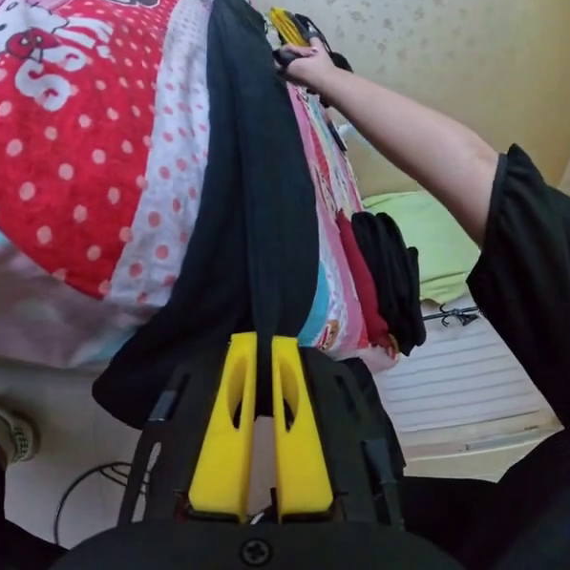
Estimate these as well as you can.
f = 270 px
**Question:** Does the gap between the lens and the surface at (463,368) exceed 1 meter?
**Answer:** Yes.

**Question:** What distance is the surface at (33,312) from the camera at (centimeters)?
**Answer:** 11.1 centimeters.

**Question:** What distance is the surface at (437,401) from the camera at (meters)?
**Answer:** 2.203 meters.

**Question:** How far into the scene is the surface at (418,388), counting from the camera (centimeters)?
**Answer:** 231.3 centimeters.

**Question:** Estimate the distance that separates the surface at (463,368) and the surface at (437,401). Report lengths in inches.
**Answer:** 16.1 inches.

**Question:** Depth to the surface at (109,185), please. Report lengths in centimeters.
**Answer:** 12.4 centimeters.

